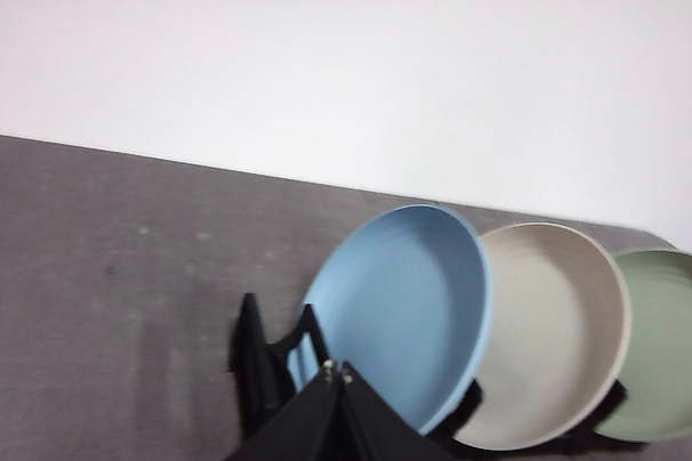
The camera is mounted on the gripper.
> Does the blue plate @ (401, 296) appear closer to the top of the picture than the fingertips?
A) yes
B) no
A
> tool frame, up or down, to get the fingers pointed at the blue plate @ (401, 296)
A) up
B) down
B
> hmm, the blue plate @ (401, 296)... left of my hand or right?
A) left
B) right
B
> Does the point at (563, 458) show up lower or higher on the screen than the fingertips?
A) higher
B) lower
B
